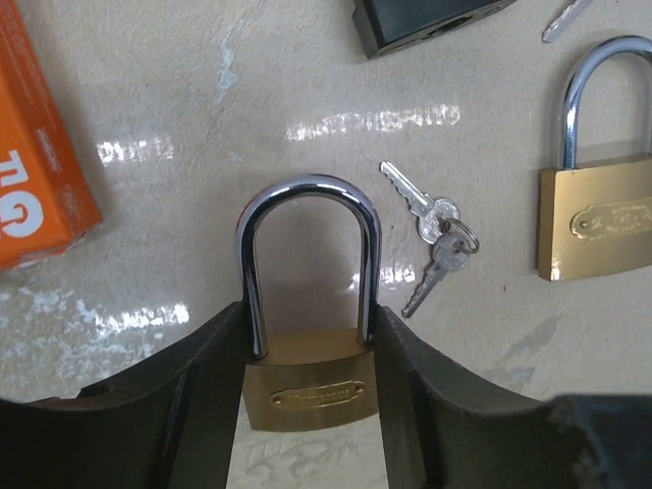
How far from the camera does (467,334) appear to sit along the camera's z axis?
191mm

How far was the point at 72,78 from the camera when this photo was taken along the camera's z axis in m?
0.132

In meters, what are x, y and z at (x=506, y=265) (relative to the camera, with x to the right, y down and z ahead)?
(0.082, 0.008, 0.185)

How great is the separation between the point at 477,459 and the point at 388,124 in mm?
131

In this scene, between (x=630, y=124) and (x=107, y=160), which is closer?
(x=107, y=160)

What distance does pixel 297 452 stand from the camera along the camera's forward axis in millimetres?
189

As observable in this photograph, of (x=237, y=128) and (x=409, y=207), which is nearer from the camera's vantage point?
(x=237, y=128)

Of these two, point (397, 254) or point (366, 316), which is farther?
point (397, 254)

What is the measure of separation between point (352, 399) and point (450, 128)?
115 millimetres

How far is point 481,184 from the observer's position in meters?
0.172

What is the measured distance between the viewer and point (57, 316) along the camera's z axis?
0.495ft

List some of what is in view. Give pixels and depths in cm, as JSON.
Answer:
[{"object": "small brass padlock", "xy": [305, 391], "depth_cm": 14.7}]

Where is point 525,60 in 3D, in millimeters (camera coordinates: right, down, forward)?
(79, -77, 162)

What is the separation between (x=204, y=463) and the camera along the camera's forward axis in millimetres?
89

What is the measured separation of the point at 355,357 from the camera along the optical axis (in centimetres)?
14.8

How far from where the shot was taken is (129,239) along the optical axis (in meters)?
0.149

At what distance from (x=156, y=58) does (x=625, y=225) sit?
0.662 feet

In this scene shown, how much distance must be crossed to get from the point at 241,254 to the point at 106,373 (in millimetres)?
86
